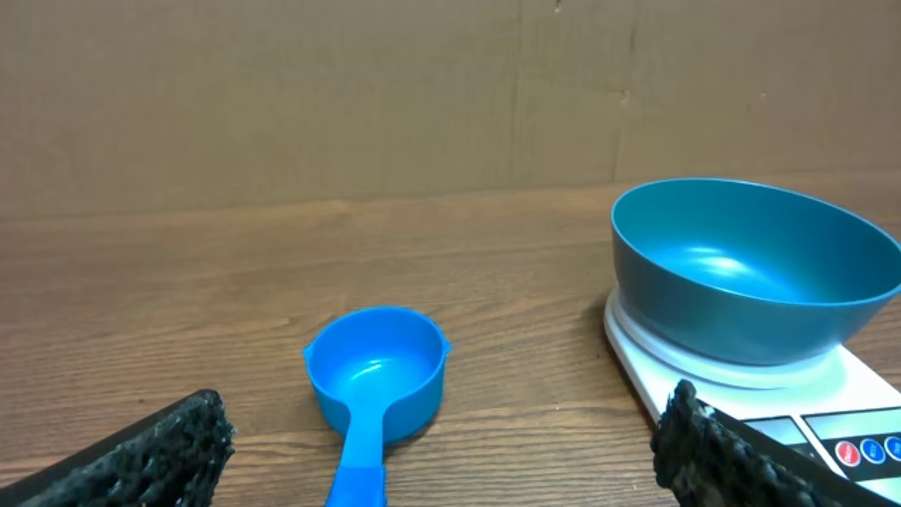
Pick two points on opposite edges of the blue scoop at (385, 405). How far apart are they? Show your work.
Physical span ≈ 7.0 cm
Edge pixels: (324, 414), (441, 398)
Span in the image = √((441 − 324)² + (414 − 398)²) = 118 px
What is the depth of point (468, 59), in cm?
55.1
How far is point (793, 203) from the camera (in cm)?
33.8
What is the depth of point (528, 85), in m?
0.574
